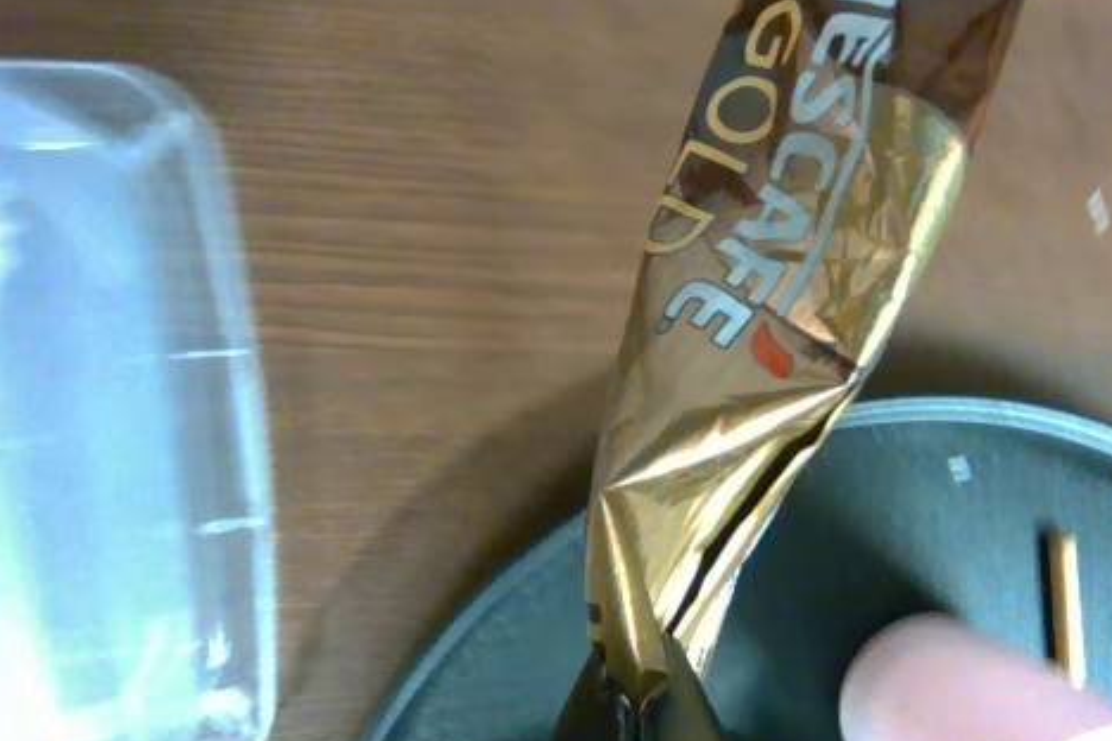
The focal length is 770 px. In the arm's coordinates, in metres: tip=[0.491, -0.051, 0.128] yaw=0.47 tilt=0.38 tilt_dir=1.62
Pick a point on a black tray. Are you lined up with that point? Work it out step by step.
Black tray: at (942, 480)
Where the gripper would land: (571, 467)
Error right in the picture ≈ 0.115 m
Error up in the picture ≈ -0.006 m
Picture right, in the arm's axes = (cos(yaw), sin(yaw)) = (cos(0.47), sin(0.47)) = (0.892, 0.453)
Picture up, in the arm's axes = (-sin(yaw), cos(yaw)) = (-0.453, 0.892)
Move = error right · picture right + error up · picture up = 0.115 · (0.892, 0.453) + (-0.006) · (-0.453, 0.892) = (0.105, 0.047) m
Goal = tip + move = (0.491, -0.051) + (0.105, 0.047) = (0.596, -0.004) m
Length of the move = √(0.105² + 0.047²) = 0.115 m
Lined up (within 0.02 m)? 0.115 ≥ 0.02, so no
